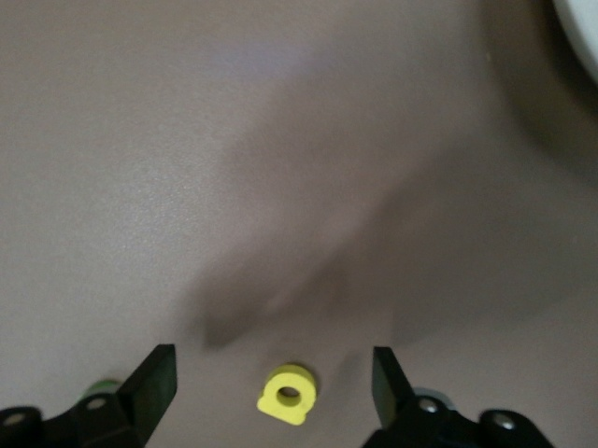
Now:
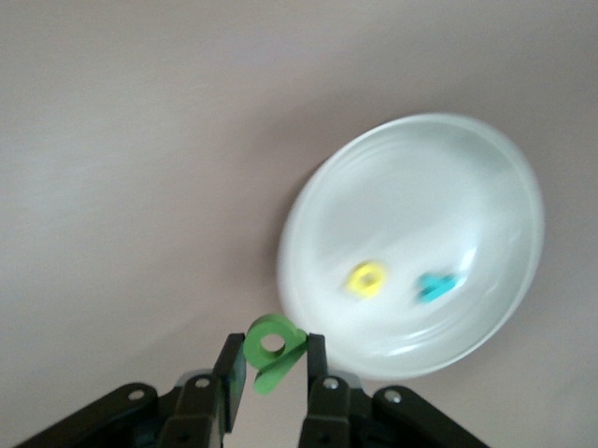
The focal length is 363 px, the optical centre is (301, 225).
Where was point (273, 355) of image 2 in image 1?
moved
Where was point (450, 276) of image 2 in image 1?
out of view
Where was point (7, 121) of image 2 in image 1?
out of view
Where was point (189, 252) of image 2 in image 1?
[343, 14]
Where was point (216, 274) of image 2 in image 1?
[395, 48]
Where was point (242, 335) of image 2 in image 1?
on the gripper
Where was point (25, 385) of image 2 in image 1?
[134, 305]
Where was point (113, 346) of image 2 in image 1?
[249, 217]
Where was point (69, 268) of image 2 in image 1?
[160, 85]
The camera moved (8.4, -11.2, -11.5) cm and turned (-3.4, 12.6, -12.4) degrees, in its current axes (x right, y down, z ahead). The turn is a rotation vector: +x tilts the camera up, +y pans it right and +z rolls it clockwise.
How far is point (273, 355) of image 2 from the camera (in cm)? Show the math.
Match in image 1: it moved, so can't triangulate
Estimated depth: about 15.6 cm
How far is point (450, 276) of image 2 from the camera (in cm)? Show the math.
Match in image 1: out of view, so can't triangulate
Estimated depth: about 29.2 cm
